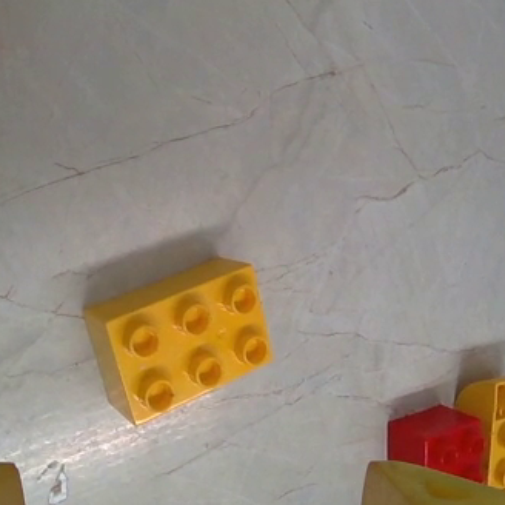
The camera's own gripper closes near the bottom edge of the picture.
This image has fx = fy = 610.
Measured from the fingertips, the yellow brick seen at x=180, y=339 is 7.7 cm away.
